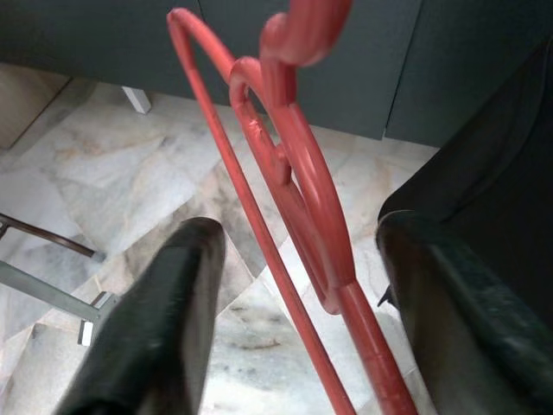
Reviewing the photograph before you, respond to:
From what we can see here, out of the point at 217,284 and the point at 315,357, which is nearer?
the point at 217,284

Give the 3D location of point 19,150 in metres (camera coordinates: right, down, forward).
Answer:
(-0.816, -0.177, 1.102)

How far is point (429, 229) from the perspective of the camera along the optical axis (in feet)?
0.275

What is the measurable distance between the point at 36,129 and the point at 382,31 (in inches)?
44.14

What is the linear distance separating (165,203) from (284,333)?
1.552ft

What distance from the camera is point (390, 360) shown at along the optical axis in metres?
0.086

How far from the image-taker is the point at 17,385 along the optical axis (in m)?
0.778

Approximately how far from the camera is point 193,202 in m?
0.968

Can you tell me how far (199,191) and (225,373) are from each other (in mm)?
473

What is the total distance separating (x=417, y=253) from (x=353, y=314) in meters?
0.022

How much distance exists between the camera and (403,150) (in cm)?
101.6

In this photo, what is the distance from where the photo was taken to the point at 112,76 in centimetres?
88.4

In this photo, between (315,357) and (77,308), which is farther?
(77,308)

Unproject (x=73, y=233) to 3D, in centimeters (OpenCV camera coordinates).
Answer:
(-55.4, 7.4, 94.7)

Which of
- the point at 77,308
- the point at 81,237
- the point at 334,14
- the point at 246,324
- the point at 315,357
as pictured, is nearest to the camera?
the point at 334,14

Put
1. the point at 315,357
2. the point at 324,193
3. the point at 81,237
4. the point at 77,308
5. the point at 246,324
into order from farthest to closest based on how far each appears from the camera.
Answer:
the point at 81,237 → the point at 246,324 → the point at 77,308 → the point at 315,357 → the point at 324,193

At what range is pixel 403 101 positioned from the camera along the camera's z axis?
64.4cm

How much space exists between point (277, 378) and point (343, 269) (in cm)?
74.4

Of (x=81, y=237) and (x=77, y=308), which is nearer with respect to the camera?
(x=77, y=308)

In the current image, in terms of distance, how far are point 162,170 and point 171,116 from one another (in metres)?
0.212

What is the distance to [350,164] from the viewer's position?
3.276ft

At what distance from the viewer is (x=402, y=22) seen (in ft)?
1.701

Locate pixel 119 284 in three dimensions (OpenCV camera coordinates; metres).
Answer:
(-0.396, 0.192, 0.871)
